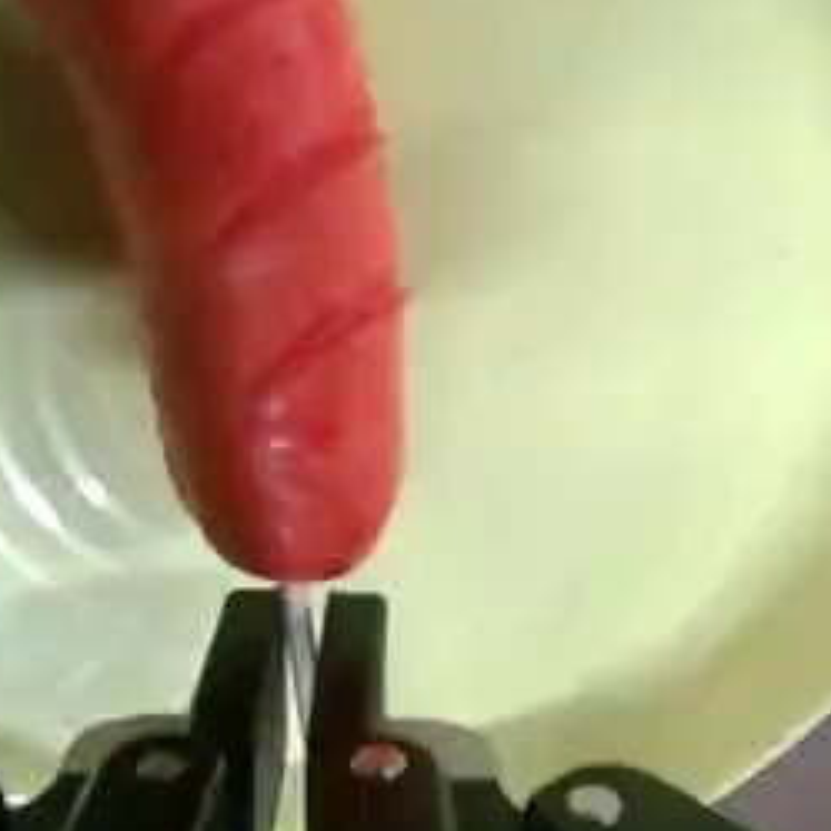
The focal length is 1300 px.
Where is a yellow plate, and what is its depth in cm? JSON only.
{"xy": [715, 198], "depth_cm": 16.6}
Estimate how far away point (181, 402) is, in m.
0.12
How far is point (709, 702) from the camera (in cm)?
19.5
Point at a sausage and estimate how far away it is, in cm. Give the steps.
Position in the image: (215, 71)
Endpoints: (92, 130), (355, 33)
Apparent size = √((355 - 92)² + (130 - 33)²) = 280 px
Real size ≈ 2.6 cm
Depth = focal length × real size / apparent size = 1300 × 2.6 / 280 = 12.1 cm
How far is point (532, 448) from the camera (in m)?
0.18
